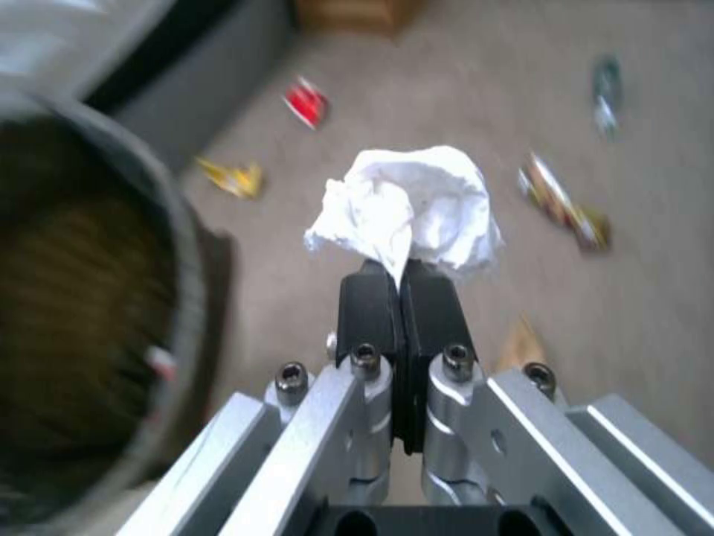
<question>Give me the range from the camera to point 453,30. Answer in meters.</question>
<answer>approximately 1.353m</answer>
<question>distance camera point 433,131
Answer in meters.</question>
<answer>approximately 1.056m</answer>
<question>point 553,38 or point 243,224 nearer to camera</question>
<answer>point 243,224</answer>
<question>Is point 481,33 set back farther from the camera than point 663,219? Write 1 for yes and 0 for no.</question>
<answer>1</answer>
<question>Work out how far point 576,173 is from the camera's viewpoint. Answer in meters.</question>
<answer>approximately 0.854m</answer>
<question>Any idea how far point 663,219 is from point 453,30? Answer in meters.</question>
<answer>approximately 0.896m</answer>
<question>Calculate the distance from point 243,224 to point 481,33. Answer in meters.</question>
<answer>approximately 0.982m</answer>
